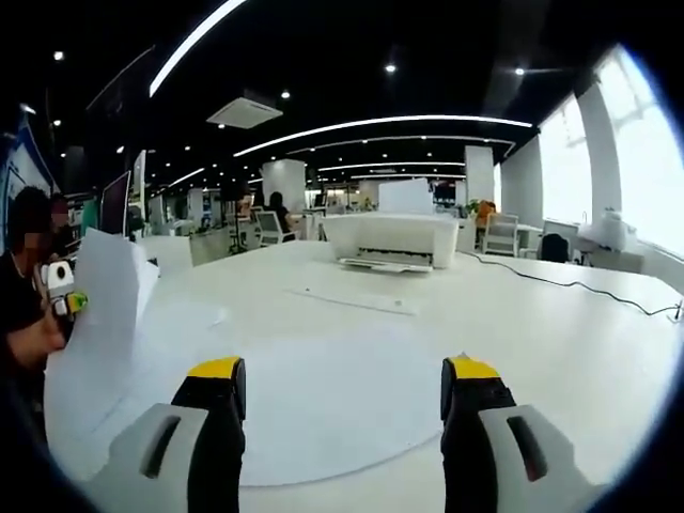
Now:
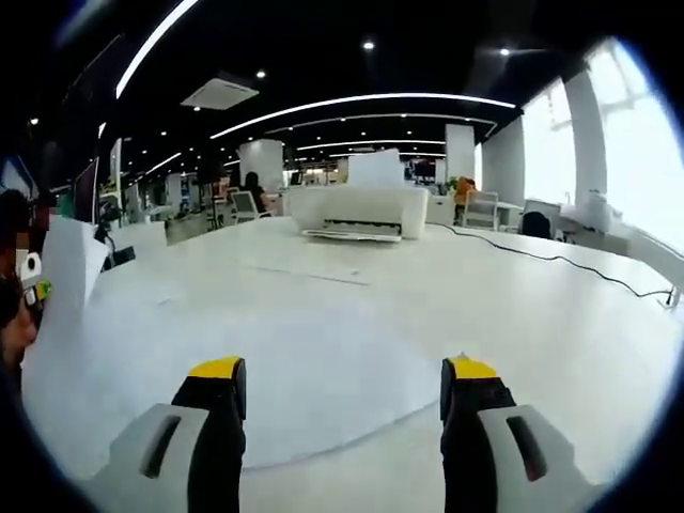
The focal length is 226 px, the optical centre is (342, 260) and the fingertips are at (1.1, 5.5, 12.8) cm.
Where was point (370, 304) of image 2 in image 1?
[399, 331]
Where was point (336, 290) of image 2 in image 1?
[367, 317]
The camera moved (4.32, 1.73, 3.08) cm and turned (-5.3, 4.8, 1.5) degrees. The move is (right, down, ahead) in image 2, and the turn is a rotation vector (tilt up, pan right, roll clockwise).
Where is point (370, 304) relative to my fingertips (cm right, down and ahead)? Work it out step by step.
In image 1: (399, 331)
Lens distortion: too large to triangulate
Estimated depth ≈ 29.2 cm
Right of the camera = (x - centre x) * depth / focal length = (370 - 342) * 29.2 / 226 = 3.6 cm
Down from the camera = (y - centre y) * depth / focal length = (304 - 260) * 29.2 / 226 = 5.7 cm
From the fingertips = (right, down, depth) - fingertips = (3.6, 5.7, 29.2) - (1.1, 5.5, 12.8) = (2.5, 0.2, 16.4) cm
Would closing now pinch that exact spot? no
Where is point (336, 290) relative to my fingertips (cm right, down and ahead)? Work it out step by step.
In image 1: (367, 317)
Lens distortion: too large to triangulate
Estimated depth ≈ 33.3 cm
Right of the camera = (x - centre x) * depth / focal length = (336 - 342) * 33.3 / 226 = -0.9 cm
Down from the camera = (y - centre y) * depth / focal length = (290 - 260) * 33.3 / 226 = 4.4 cm
From the fingertips = (right, down, depth) - fingertips = (-0.9, 4.4, 33.3) - (1.1, 5.5, 12.8) = (-2.0, -1.1, 20.5) cm
Would closing now pinch that exact spot? no
